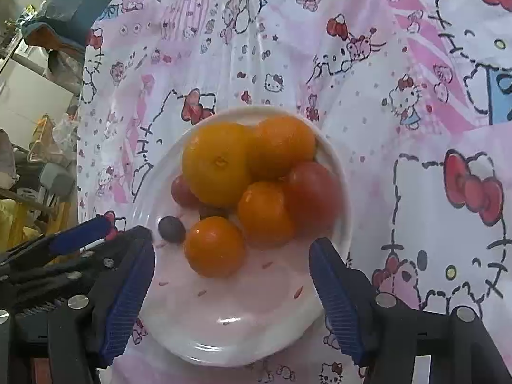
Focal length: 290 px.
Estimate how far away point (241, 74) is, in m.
0.268
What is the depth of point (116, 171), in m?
0.322
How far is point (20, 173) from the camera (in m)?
1.774
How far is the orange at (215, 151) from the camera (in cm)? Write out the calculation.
Actual size ≈ 6.0 cm
Opposite edges: (215, 122), (216, 206)
Size in pixels = √((216 - 215)² + (206 - 122)²) = 84 px
Depth = focal length · actual size / size in pixels = 290 · 6.0 / 84 = 20.7 cm
